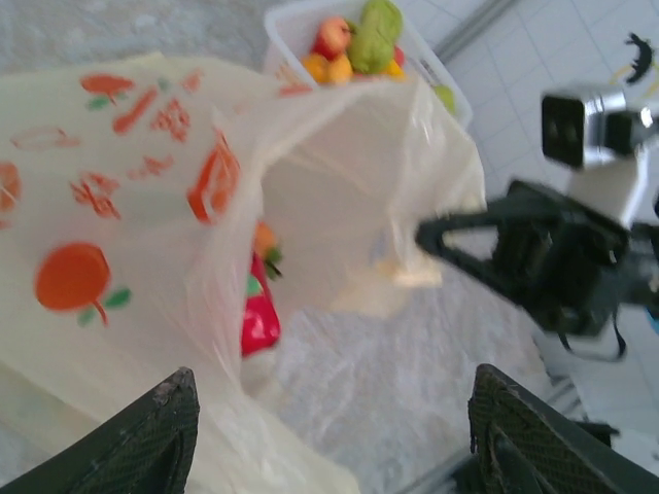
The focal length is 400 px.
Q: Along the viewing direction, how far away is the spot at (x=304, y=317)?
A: 44.1 cm
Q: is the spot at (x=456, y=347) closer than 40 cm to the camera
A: no
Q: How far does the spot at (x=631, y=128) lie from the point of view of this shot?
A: 20.3 cm
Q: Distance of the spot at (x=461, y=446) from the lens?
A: 51.4 cm
